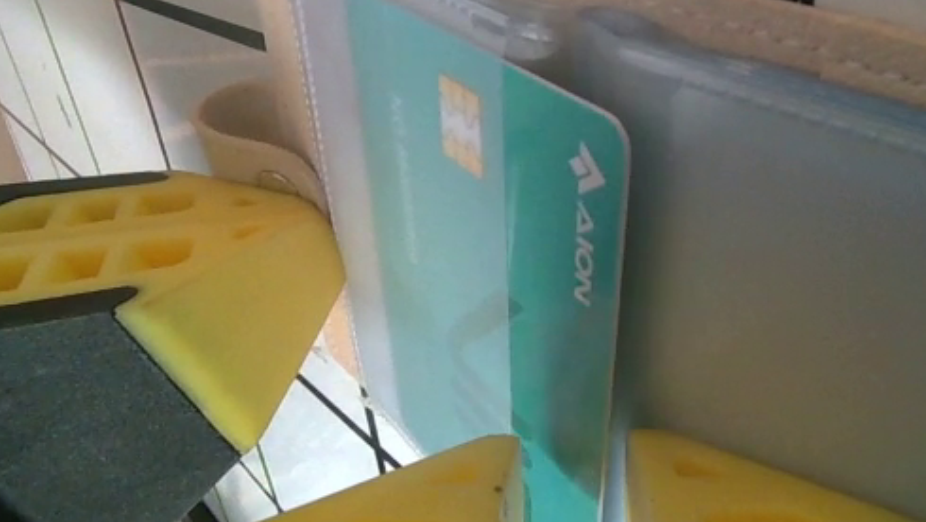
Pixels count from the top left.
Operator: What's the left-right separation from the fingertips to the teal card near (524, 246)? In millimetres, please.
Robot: About 6 mm to the left, I think.
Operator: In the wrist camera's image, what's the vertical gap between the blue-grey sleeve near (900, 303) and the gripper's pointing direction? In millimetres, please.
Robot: Target offset 37 mm up.
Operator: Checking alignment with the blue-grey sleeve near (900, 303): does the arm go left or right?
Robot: Hmm, right.
